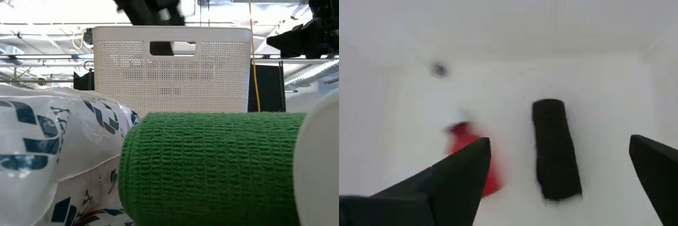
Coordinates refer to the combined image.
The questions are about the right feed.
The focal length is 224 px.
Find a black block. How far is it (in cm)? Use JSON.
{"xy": [556, 159], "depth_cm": 23.1}
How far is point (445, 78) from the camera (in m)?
0.304
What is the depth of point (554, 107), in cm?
24.6
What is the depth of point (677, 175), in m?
0.075
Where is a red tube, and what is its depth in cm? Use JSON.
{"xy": [462, 139], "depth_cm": 28.0}
